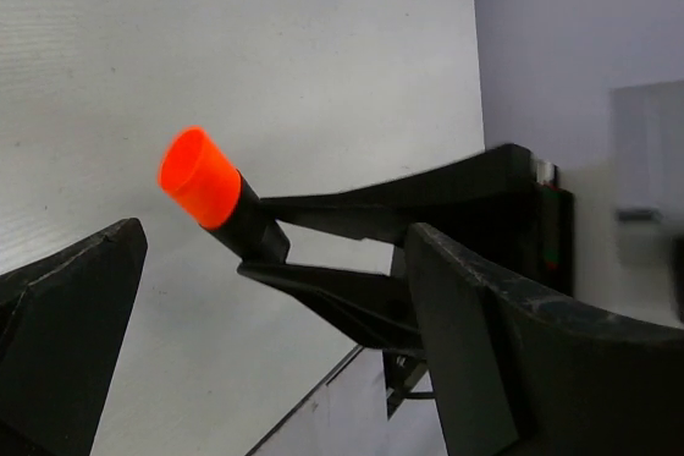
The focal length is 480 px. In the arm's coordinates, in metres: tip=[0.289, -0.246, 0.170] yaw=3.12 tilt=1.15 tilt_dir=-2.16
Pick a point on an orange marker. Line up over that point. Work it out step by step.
Orange marker: pixel (197, 174)
Spot straight below the gripper: (57, 209)
Offset right in the picture ~ 0.000 m
Offset up in the picture ~ 0.018 m
Picture right, in the arm's axes = (cos(yaw), sin(yaw)) = (cos(3.12), sin(3.12)) = (-1.000, 0.022)
Picture up, in the arm's axes = (-sin(yaw), cos(yaw)) = (-0.022, -1.000)
Move = offset right * picture right + offset up * picture up = 0.000 * (-1.000, 0.022) + 0.018 * (-0.022, -1.000) = (0.000, -0.018) m
Goal = tip + move = (0.289, -0.246) + (0.000, -0.018) = (0.289, -0.264) m
Length of the move = sqrt(0.000**2 + (-0.018)**2) = 0.018 m
Lined up already (within 0.02 m)? 0.018 < 0.02, so yes
